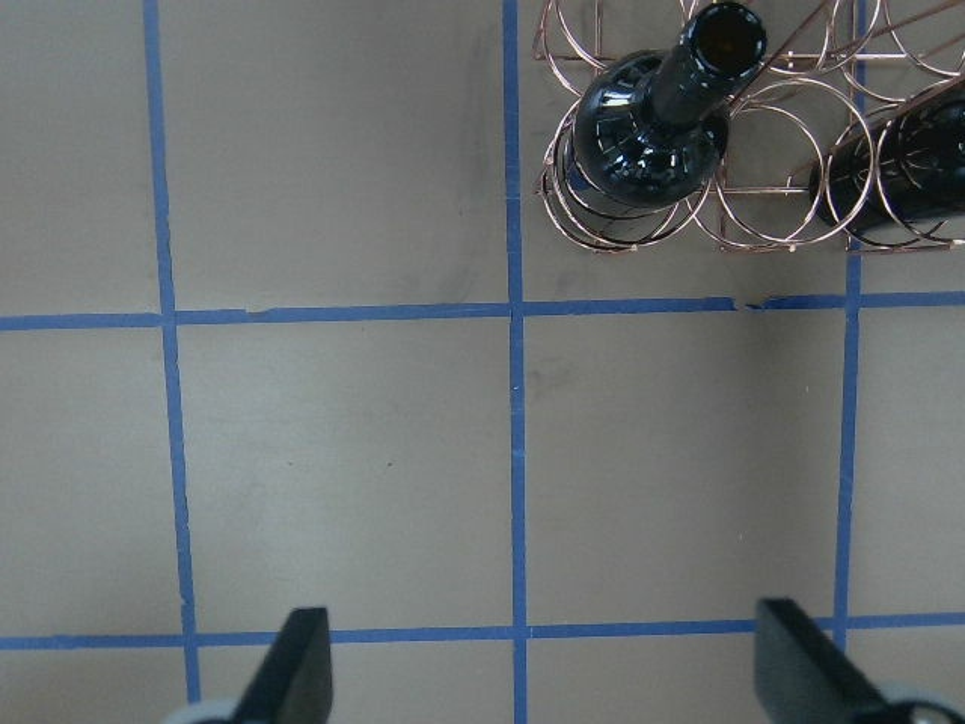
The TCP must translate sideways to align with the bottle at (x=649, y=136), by 6 centimeters right.
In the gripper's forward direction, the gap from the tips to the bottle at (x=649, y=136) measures 15 centimeters.
